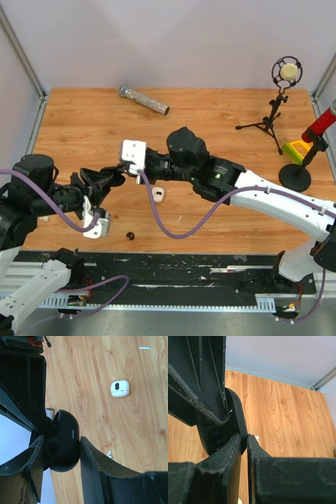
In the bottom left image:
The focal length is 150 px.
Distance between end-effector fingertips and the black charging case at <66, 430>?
roughly 0.010 m
